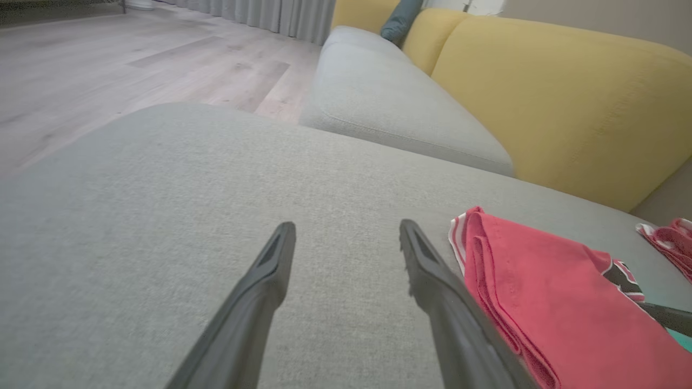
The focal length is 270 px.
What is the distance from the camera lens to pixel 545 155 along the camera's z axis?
648mm

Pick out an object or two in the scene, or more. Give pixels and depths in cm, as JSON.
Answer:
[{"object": "garment", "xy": [540, 302], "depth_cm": 18.7}]

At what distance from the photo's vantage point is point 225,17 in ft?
10.156

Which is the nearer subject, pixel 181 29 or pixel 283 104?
pixel 283 104

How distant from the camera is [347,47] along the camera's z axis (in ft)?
4.245

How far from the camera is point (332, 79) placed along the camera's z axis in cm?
75.3

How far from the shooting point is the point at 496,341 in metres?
0.060

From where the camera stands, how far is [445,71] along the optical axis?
52.04 inches

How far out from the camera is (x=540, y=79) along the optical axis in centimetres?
71.1

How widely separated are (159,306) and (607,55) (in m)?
0.899

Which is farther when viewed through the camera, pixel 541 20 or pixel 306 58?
pixel 306 58

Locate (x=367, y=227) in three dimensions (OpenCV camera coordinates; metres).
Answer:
(0.020, 0.020, 0.248)

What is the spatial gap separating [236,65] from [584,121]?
1940 millimetres

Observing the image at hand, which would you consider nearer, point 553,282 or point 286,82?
point 553,282

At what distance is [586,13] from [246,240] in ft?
4.773

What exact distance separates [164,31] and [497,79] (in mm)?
2471

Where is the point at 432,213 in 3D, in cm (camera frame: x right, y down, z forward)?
(9.6, 0.7, 29.0)

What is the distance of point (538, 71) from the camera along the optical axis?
726mm
